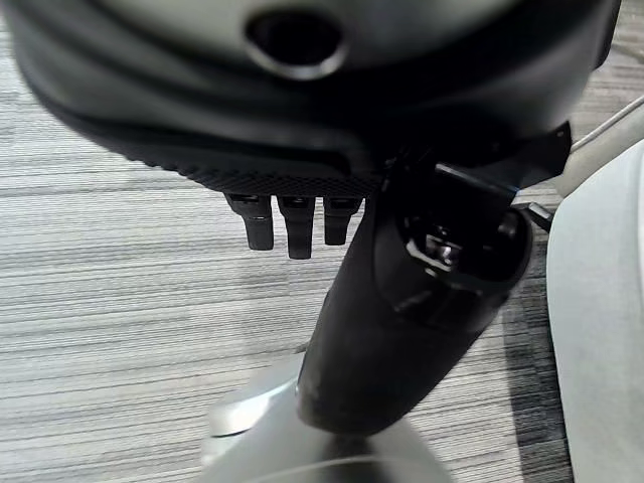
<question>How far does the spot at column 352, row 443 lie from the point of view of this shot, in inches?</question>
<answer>approx. 4.3 inches</answer>
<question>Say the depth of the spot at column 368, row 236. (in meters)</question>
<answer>approx. 0.067 meters</answer>
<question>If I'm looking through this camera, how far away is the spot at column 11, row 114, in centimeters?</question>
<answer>approx. 54.0 centimeters</answer>
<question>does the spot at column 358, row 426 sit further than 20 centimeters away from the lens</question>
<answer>no</answer>
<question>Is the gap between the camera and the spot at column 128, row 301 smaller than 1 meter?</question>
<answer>yes</answer>
